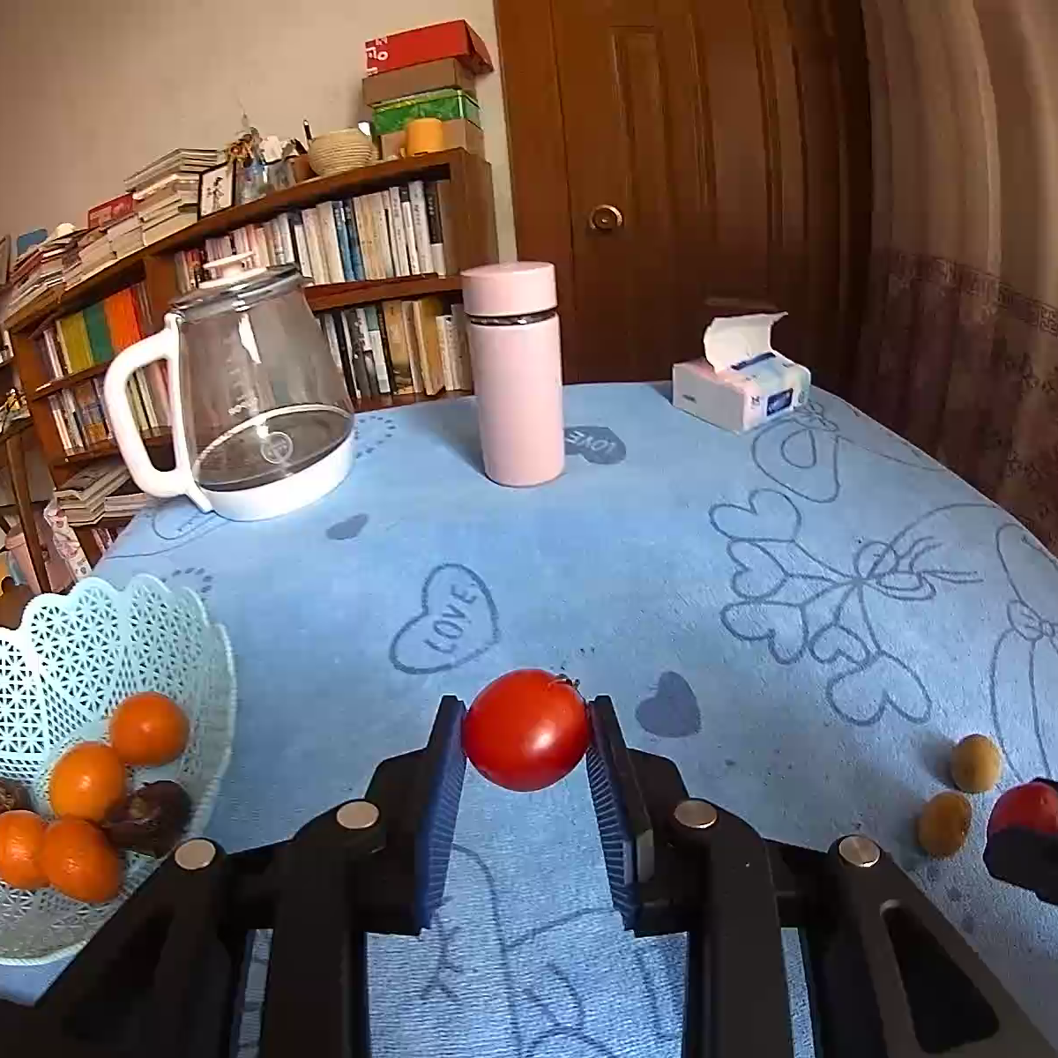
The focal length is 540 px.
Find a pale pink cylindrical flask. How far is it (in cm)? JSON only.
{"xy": [510, 300], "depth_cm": 31.8}
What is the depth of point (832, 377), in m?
1.087
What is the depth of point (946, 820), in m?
0.149
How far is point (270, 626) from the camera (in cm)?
28.9
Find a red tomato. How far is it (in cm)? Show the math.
Location: (529, 726)
Endpoints: (474, 764), (579, 695)
Size in the image = sqrt((579 - 474)^2 + (764 - 695)^2) = 126 px
Physical size ≈ 2.7 cm
Distance = focal length * physical size / size in the image = 540 * 2.7 / 126 = 11.6 cm
